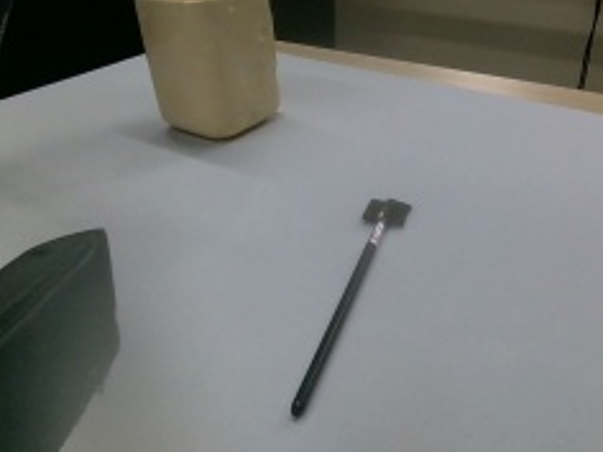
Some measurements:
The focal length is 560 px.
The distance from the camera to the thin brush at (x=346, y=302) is 26.9 centimeters.
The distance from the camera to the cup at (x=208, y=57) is 40.4 centimeters.
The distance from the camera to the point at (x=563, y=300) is 25.7 centimeters.
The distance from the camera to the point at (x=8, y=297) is 6.9 centimeters.
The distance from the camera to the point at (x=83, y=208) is 37.7 centimeters.
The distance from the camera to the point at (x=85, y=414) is 23.2 centimeters.
